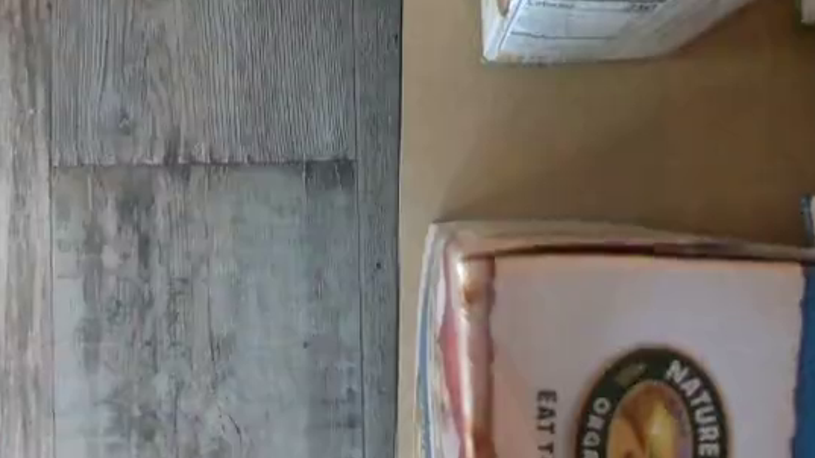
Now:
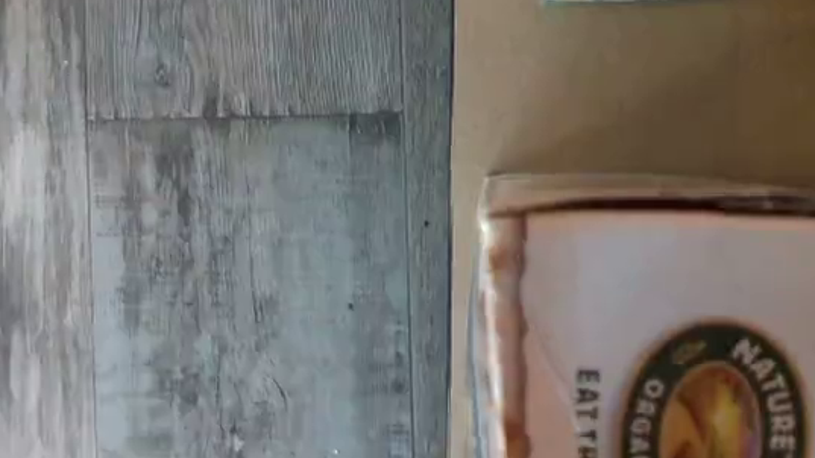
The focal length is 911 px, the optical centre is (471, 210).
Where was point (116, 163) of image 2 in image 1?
[78, 207]
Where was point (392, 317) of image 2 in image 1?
[345, 355]
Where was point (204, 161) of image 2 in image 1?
[164, 206]
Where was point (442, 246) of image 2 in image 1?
[393, 287]
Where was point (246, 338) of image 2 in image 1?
[203, 377]
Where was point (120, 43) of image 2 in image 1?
[85, 92]
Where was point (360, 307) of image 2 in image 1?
[314, 345]
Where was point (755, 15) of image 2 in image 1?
[677, 76]
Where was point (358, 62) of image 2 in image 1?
[315, 112]
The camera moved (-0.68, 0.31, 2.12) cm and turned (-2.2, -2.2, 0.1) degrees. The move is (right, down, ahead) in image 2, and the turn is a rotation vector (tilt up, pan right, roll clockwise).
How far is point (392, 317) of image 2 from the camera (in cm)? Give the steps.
Same point in image 1: (345, 355)
Lens distortion: small
Corrected for the turn = (345, 355) rotated by (2.2, 2.2, -0.1) degrees = (381, 319)
Parallax in x = 381 − 392 = -11 px
Pixels from centre = 381 − 471 = -90 px
Depth = (focal length × move right − pixels from centre × move ahead) ÷ parallax = (911 × (-0.68) − (-90) × 2.12) ÷ (-11) = (-619.48 − (-190.8)) ÷ (-11) = -428.68 ÷ (-11) = 39.0 cm
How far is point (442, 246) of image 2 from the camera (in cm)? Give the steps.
Same point in image 1: (393, 287)
Lens distortion: small
Corrected for the turn = (393, 287) rotated by (2.2, 2.2, -0.1) degrees = (428, 252)
Parallax in x = 428 − 442 = -14 px
Pixels from centre = 428 − 471 = -43 px
Depth = (focal length × move right − pixels from centre × move ahead) ÷ parallax = (911 × (-0.68) − (-43) × 2.12) ÷ (-14) = (-619.48 − (-91.16)) ÷ (-14) = -528.32 ÷ (-14) = 37.7 cm
